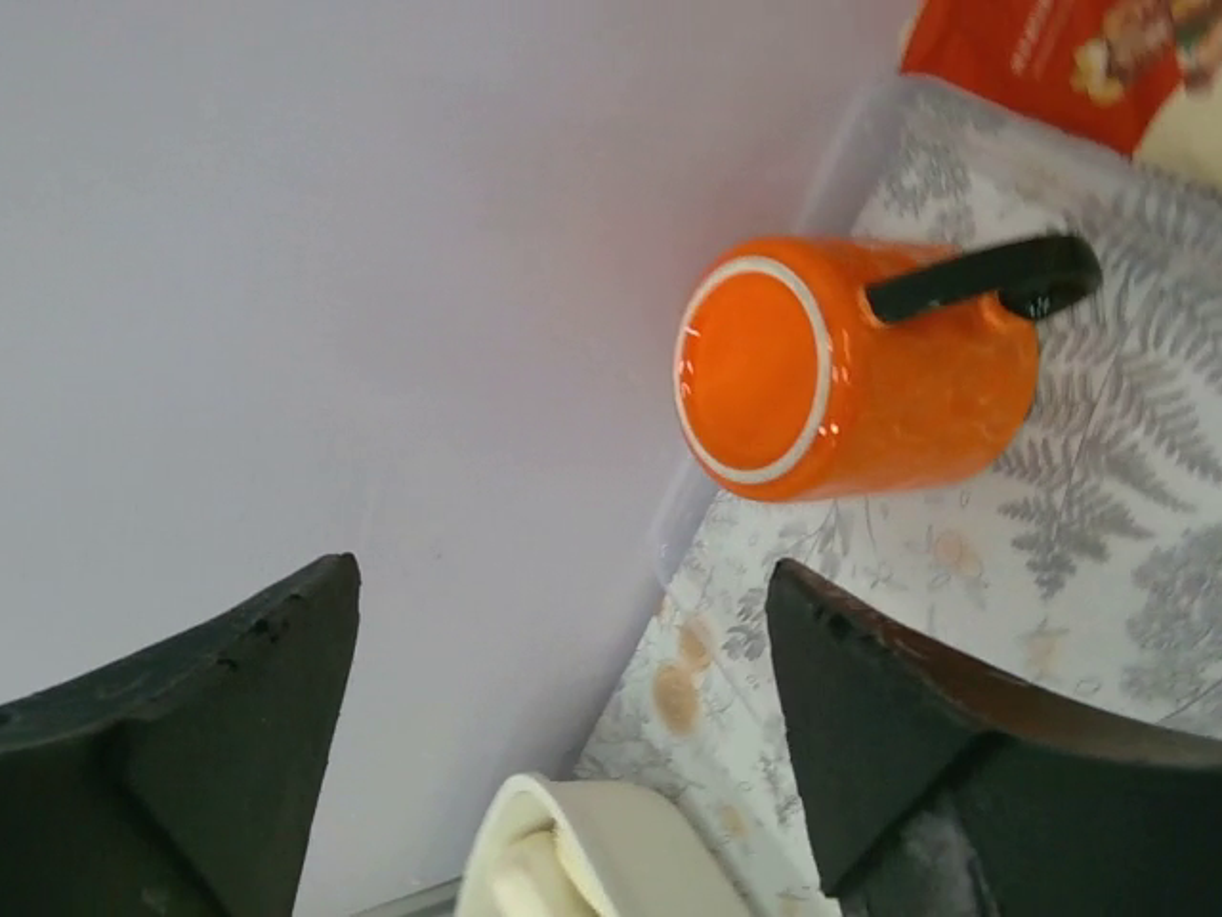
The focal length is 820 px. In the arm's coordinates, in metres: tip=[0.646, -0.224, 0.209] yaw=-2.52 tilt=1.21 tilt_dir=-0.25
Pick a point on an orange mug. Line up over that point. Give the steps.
Orange mug: at (854, 363)
Spot straight below the gripper: (1111, 508)
Error right in the picture: about -0.027 m
Error up in the picture: about 0.041 m
Picture right, in the arm's axes = (cos(yaw), sin(yaw)) = (cos(-2.52), sin(-2.52)) = (-0.813, -0.582)
Picture up, in the arm's axes = (-sin(yaw), cos(yaw)) = (0.582, -0.813)
Move = error right * picture right + error up * picture up = -0.027 * (-0.813, -0.582) + 0.041 * (0.582, -0.813) = (0.046, -0.018) m
Target = tip + move = (0.646, -0.224) + (0.046, -0.018) = (0.692, -0.242) m
Distance to move = sqrt(0.046^2 + (-0.018)^2) = 0.049 m
Lined up before moving (within 0.02 m)? 0.049 >= 0.02, so no
